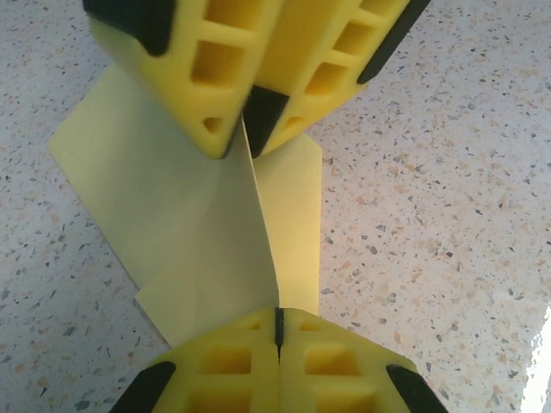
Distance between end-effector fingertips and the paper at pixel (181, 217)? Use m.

approximately 0.064 metres

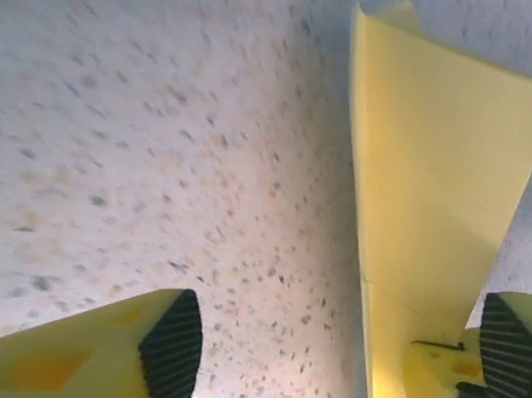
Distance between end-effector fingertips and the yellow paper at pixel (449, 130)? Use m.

approximately 0.096 metres

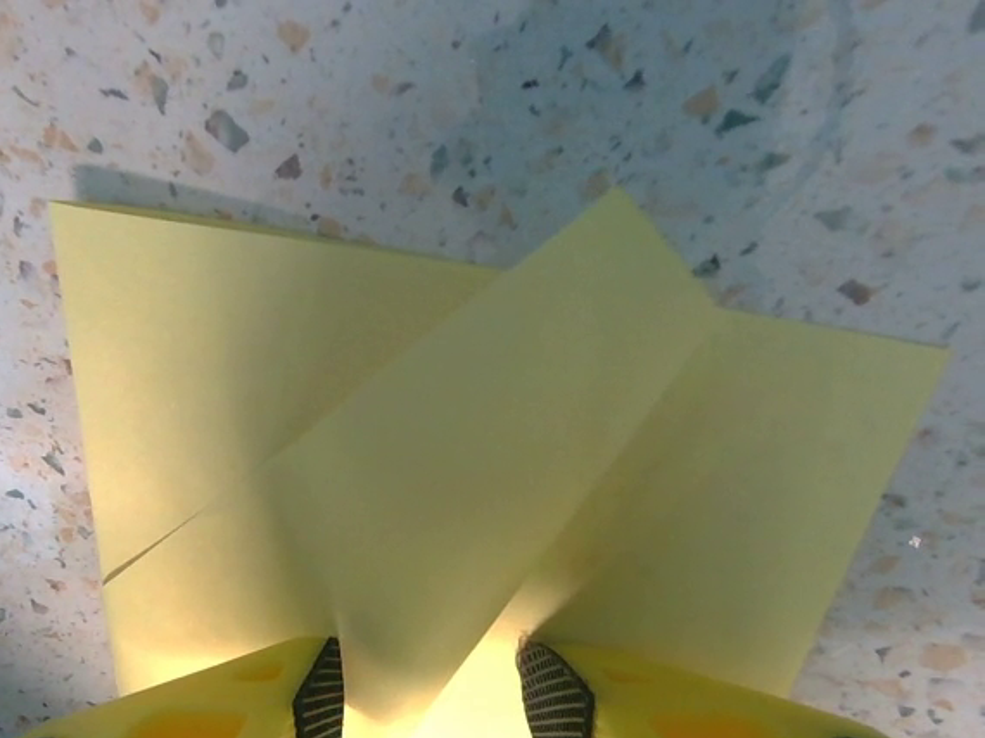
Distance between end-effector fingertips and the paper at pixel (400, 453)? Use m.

approximately 0.033 metres

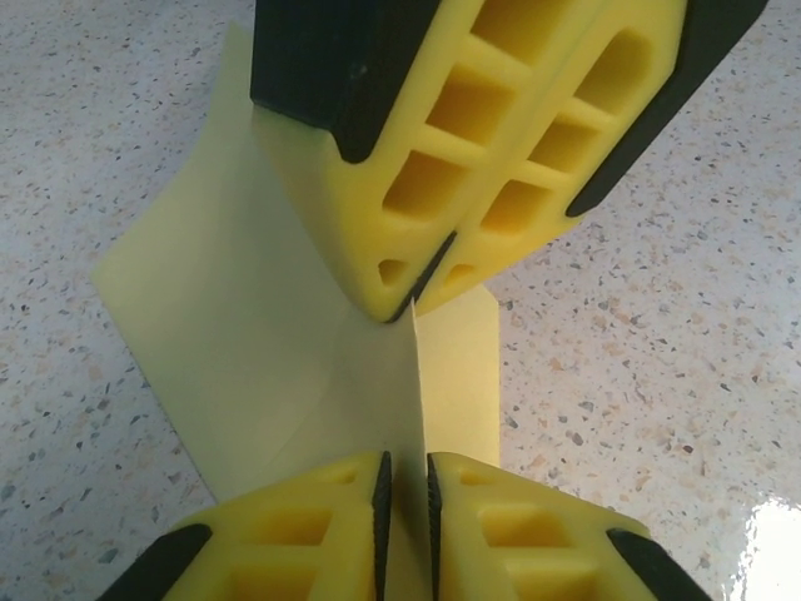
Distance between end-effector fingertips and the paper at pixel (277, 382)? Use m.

approximately 0.055 metres

